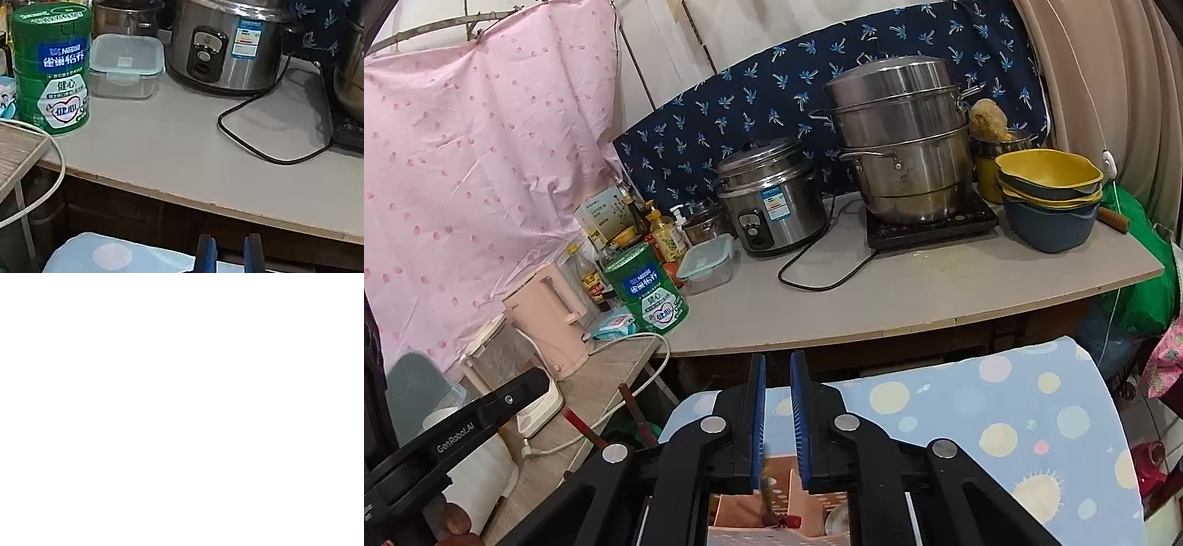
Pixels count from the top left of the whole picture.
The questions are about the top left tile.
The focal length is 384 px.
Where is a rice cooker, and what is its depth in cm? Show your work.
Location: (230, 28)
Opposite edges: (175, 14), (284, 40)
Apparent span = √((284 - 175)² + (40 - 14)²) = 112 px
Real span ≈ 22.1 cm
Distance = focal length · real span / apparent span = 384 · 22.1 / 112 = 75.8 cm
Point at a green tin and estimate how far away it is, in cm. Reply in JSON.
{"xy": [52, 65], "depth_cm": 49.9}
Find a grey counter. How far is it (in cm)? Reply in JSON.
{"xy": [230, 171], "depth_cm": 58.2}
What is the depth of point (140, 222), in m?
0.724
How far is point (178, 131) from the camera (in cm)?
64.7
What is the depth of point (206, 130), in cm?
66.4
